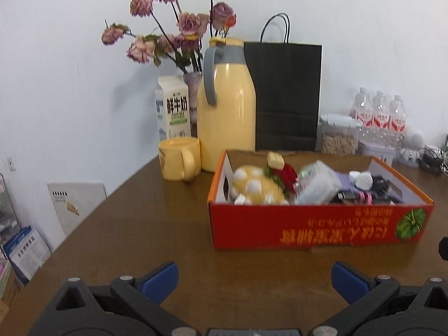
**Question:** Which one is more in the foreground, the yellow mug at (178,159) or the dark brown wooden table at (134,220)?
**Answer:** Measured from the camera, the closer of the yellow mug at (178,159) and the dark brown wooden table at (134,220) is the dark brown wooden table.

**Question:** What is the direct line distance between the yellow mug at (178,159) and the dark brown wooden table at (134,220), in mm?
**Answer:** Measured point to point, the yellow mug at (178,159) and the dark brown wooden table at (134,220) are 172 mm apart.

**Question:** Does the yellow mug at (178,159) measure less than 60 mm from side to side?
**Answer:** no

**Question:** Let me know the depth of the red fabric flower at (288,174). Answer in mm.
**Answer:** The red fabric flower at (288,174) lies at roughly 343 mm from the camera.

